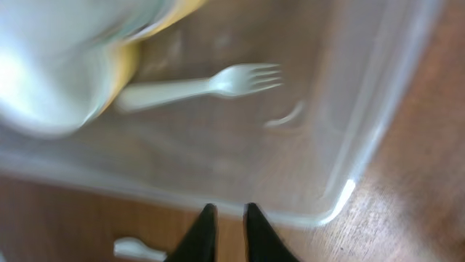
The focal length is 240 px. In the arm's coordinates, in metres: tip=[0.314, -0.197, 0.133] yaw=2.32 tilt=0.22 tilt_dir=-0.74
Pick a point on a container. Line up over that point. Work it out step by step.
Container: pixel (273, 148)
Going straight down, the gripper lands at: (266, 101)
Error right in the image ≈ 0.010 m
Error up in the image ≈ -0.051 m
Image right, in the arm's axes = (cos(yaw), sin(yaw)) = (cos(2.32), sin(2.32)) = (-0.681, 0.732)
Image up, in the arm's axes = (-sin(yaw), cos(yaw)) = (-0.732, -0.681)
Move = error right × image right + error up × image up = 0.010 × (-0.681, 0.732) + (-0.051) × (-0.732, -0.681) = (0.031, 0.042) m
Goal = tip + move = (0.314, -0.197) + (0.031, 0.042) = (0.345, -0.155) m
Length of the move = √(0.031² + 0.042²) = 0.052 m
Lined up before moving (within 0.02 m)? 0.052 ≥ 0.02, so no
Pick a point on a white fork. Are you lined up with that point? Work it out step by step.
White fork: pixel (244, 79)
Going straight down, the gripper lands at: (266, 101)
Error right in the image ≈ -0.021 m
Error up in the image ≈ 0.019 m
Image right, in the arm's axes = (cos(yaw), sin(yaw)) = (cos(2.32), sin(2.32)) = (-0.681, 0.732)
Image up, in the arm's axes = (-sin(yaw), cos(yaw)) = (-0.732, -0.681)
Move = error right × image right + error up × image up = -0.021 × (-0.681, 0.732) + 0.019 × (-0.732, -0.681) = (0.000, -0.028) m
Goal = tip + move = (0.314, -0.197) + (0.000, -0.028) = (0.314, -0.225) m
Length of the move = √(0.000² + (-0.028)²) = 0.028 m
Lined up (within 0.02 m)? 0.028 ≥ 0.02, so no
